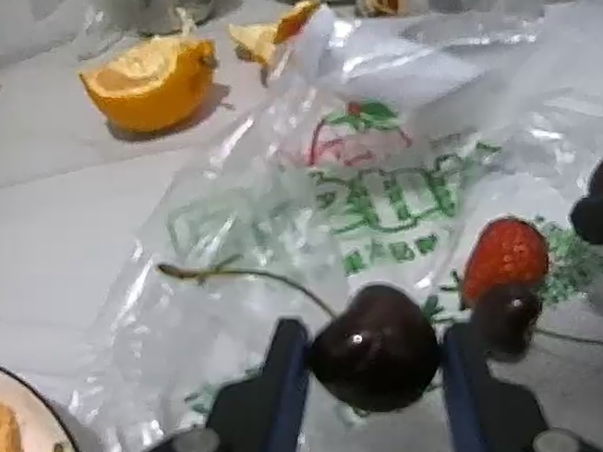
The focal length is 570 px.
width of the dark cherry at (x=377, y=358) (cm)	3
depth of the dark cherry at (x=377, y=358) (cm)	11
